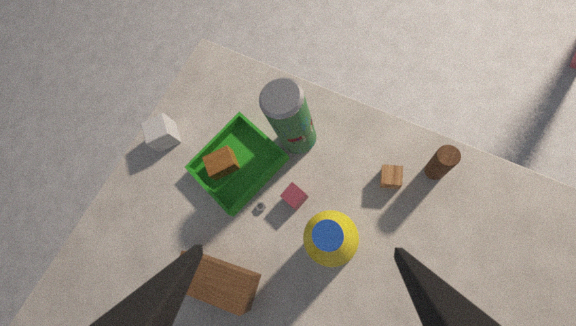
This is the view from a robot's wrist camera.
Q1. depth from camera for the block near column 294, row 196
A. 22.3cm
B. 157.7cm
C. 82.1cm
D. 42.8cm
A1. D

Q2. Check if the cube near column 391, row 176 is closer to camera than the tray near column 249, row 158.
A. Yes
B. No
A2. A

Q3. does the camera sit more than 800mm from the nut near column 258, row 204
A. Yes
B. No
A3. B

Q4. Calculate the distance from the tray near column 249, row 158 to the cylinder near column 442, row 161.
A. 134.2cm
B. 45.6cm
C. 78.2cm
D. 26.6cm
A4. D

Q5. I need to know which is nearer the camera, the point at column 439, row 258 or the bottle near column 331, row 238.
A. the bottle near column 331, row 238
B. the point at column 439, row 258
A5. A

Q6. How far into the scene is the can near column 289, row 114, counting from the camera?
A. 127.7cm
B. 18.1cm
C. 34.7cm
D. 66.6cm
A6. C

